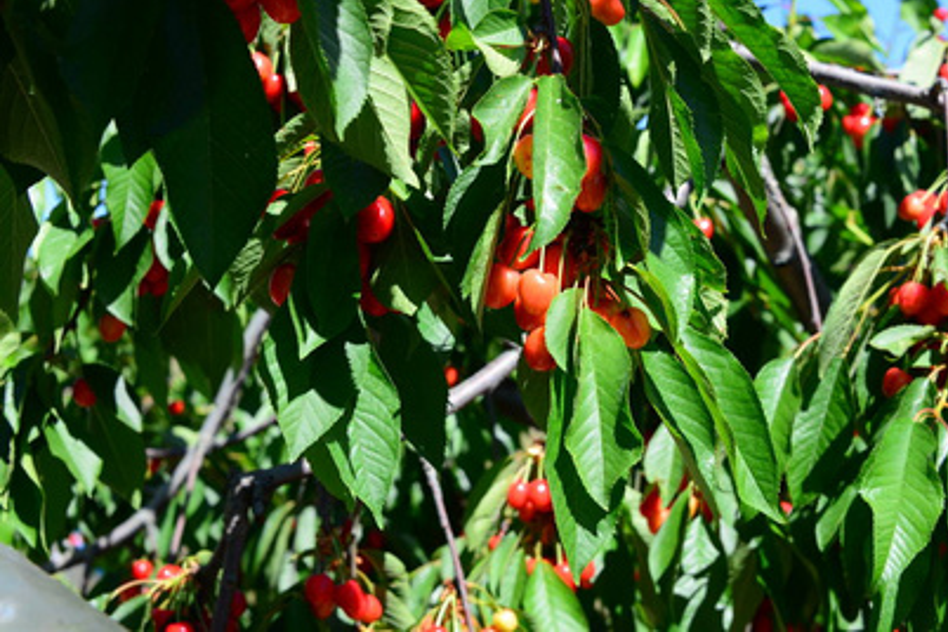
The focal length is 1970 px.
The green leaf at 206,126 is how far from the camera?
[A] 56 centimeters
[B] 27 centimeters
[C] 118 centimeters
[A] 56 centimeters
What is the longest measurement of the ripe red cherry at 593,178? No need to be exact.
2 centimeters
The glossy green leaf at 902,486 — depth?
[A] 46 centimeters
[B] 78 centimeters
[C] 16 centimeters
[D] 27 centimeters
[B] 78 centimeters
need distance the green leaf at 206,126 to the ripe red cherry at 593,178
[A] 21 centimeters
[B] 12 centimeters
[B] 12 centimeters
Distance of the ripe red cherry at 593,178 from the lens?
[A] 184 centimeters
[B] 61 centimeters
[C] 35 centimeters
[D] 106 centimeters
[B] 61 centimeters
